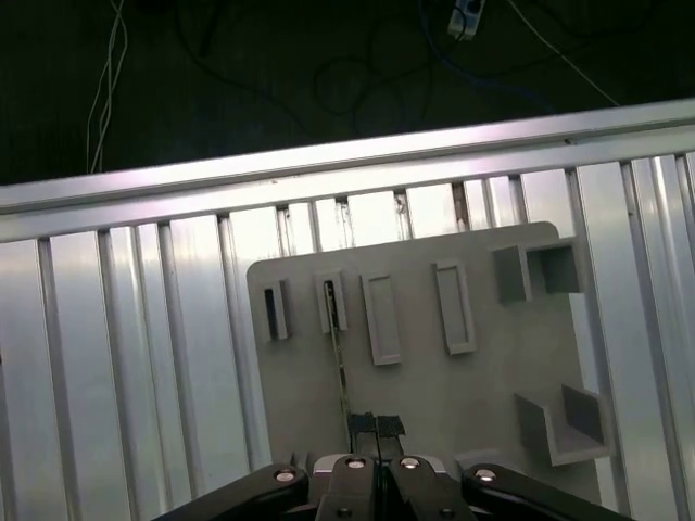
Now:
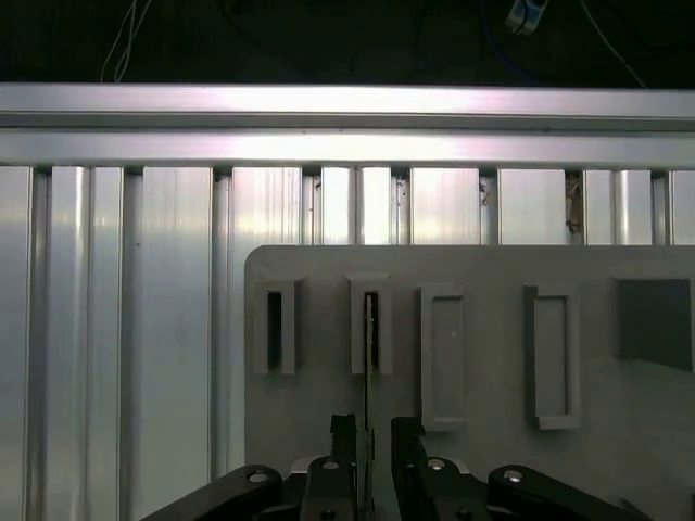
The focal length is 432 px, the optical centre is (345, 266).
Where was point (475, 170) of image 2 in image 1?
[391, 192]
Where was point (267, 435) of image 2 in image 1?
[276, 384]
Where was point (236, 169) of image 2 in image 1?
[231, 213]
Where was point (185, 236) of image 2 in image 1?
[203, 262]
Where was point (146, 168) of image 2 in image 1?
[171, 221]
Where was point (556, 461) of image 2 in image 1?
[468, 375]
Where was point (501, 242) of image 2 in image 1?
[414, 237]
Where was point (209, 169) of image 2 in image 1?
[213, 216]
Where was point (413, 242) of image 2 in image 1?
[355, 245]
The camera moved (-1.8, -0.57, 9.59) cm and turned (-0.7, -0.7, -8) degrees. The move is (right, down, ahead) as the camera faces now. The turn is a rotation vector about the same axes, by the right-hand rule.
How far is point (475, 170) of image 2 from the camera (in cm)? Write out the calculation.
Same point in image 1: (391, 192)
Lens distortion: small
Without the rotation = (391, 192) rotated by (0.7, 0.7, 8) degrees = (407, 194)
Shift in x = 407 - 475 = -68 px
Pixels from centre = 407 - 345 = 62 px
Depth = (focal length × move right - pixels from centre × move ahead) / shift = (432 × (-1.8) - 62 × 9.59) / (-68) = (-777.6 - 594.58) / (-68) = -1372.18 / (-68) = 20.2 cm
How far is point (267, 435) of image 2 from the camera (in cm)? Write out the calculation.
Same point in image 1: (276, 384)
Lens distortion: small
Without the rotation = (276, 384) rotated by (0.7, 0.7, 8) degrees = (266, 368)
Shift in y = 368 - 435 = -67 px
Pixels from centre = 368 - 266 = 102 px
Depth = (focal length × move down - pixels from centre × move ahead) / shift = (432 × (-0.57) - 102 × 9.59) / (-67) = (-246.24 - 978.18) / (-67) = -1224.42 / (-67) = 18.3 cm
